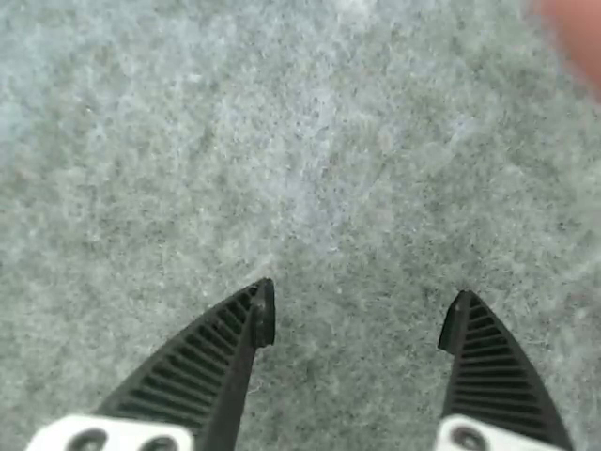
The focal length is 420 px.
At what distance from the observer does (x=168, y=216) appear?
4.93 inches

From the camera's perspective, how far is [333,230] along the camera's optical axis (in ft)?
0.449

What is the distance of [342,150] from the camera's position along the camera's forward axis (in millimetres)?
139

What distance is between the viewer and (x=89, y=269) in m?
0.120

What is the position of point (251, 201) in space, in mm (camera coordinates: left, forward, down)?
(18, 131, -7)

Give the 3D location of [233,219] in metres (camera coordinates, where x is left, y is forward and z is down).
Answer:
(0.024, 0.129, -0.002)

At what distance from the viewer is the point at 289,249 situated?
5.23 inches

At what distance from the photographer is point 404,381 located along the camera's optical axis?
0.458 ft

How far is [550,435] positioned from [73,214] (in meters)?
0.124

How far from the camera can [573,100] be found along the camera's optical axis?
0.161 meters

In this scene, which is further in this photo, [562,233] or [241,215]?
[562,233]

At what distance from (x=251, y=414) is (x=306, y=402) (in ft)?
0.056

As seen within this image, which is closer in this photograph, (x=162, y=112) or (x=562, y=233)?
(x=162, y=112)

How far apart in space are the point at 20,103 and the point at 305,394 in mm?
118

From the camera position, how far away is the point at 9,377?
0.375ft

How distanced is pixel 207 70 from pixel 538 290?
13.6 cm

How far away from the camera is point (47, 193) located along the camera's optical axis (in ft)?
0.388

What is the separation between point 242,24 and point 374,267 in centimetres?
8.7

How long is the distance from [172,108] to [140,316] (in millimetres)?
62

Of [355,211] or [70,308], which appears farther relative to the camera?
[355,211]

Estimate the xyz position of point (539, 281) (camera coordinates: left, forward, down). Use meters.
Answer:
(-0.083, 0.154, 0.020)
